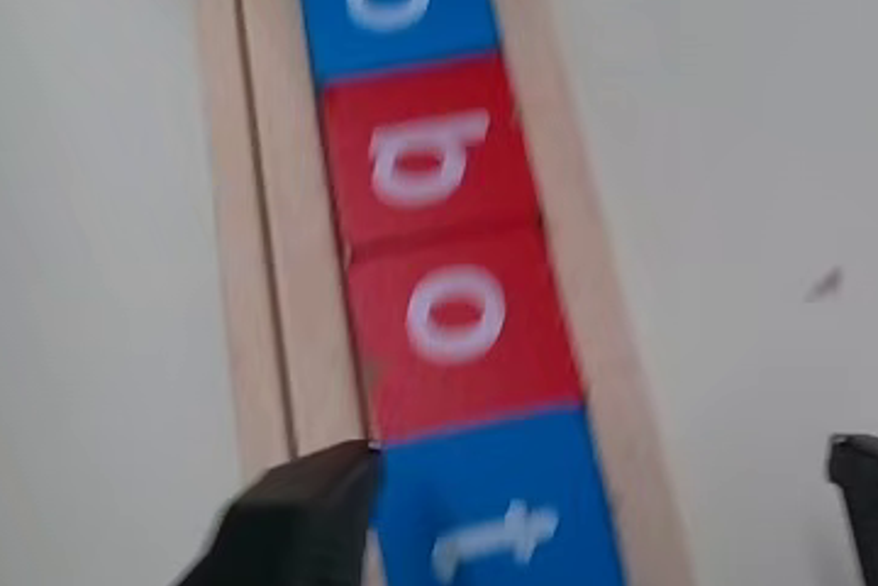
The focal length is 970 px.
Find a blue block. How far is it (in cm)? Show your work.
Pixel: (493, 516)
Edges: (385, 568), (609, 516)
Size in the image = sqrt((609 - 385)^2 + (568 - 516)^2) = 230 px
Actual size ≈ 3.0 cm
Depth = focal length * actual size / size in the image = 970 * 3.0 / 230 = 12.7 cm
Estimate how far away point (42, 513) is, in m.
0.137
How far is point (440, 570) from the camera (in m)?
0.126
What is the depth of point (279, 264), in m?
0.142
